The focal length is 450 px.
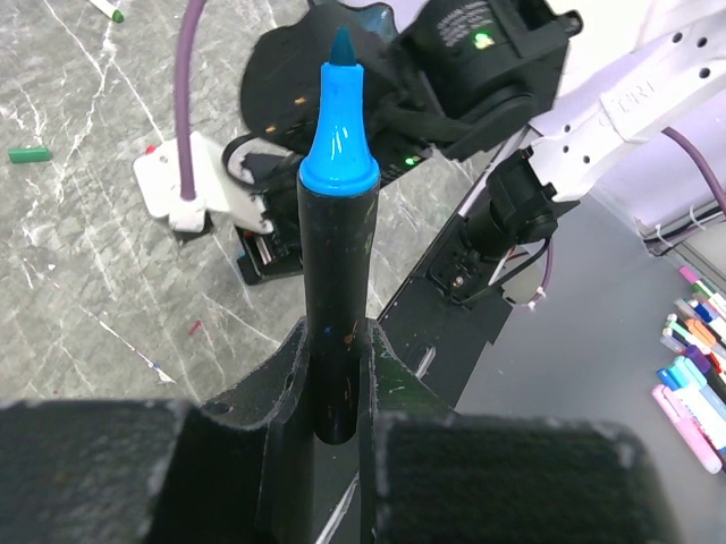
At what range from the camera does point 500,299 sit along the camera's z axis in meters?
0.546

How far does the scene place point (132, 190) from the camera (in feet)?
1.431

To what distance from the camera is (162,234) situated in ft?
1.406

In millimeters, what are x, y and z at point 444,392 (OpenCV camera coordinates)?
(86, 123, 462)

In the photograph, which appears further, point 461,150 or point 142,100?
point 142,100

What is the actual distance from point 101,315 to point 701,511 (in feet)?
2.263

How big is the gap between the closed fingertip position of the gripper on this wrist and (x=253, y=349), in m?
0.285

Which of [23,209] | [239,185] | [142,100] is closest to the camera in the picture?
[239,185]

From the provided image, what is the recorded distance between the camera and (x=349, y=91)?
7.9cm

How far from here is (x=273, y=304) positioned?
17.31 inches

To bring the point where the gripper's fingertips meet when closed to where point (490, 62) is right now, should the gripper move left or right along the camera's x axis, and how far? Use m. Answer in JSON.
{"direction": "right", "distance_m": 0.070}

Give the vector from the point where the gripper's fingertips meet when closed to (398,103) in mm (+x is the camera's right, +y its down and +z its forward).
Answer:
(25, -105, 77)

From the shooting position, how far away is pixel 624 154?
396 millimetres

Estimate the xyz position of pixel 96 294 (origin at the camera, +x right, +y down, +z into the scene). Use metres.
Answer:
(-0.230, 0.017, 0.384)

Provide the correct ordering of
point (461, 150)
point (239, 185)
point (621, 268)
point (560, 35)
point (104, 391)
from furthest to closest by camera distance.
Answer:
point (621, 268)
point (104, 391)
point (239, 185)
point (461, 150)
point (560, 35)

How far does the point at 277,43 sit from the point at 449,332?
364 millimetres

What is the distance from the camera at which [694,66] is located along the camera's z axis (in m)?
0.327

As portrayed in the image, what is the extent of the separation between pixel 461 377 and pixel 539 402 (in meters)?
0.104

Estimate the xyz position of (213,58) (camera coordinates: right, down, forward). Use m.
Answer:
(-0.185, -0.271, 0.550)

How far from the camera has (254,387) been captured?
0.287 feet

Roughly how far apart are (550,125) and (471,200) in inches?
8.88

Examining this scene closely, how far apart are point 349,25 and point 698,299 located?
738 mm

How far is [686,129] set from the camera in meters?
0.621

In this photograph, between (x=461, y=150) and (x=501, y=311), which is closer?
(x=461, y=150)

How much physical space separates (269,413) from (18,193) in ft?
1.465

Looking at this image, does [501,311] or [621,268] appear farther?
[621,268]

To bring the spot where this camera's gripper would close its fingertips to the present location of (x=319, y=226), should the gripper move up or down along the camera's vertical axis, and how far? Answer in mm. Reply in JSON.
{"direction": "up", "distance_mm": 27}
